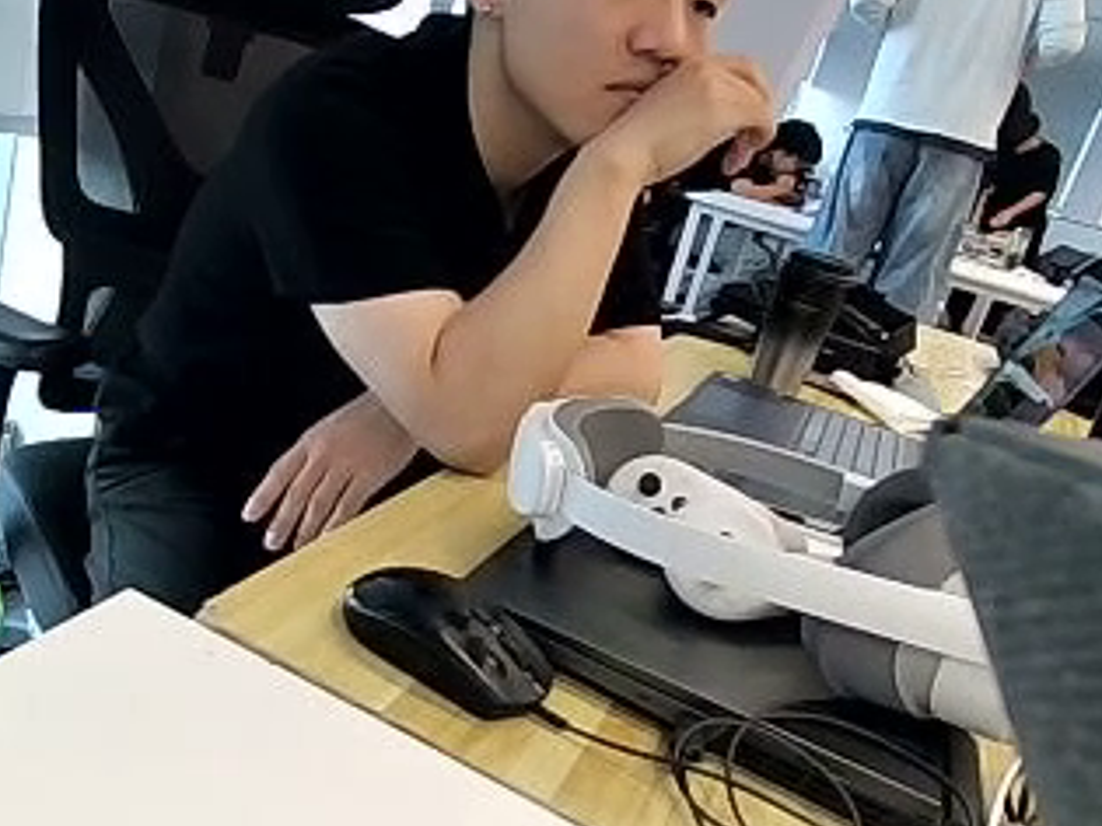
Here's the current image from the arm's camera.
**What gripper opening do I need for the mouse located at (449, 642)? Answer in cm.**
Around 4.2 cm, I'd say.

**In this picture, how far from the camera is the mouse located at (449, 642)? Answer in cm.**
Estimated at 47.6 cm.

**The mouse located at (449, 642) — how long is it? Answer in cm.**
Looks like 10.4 cm.

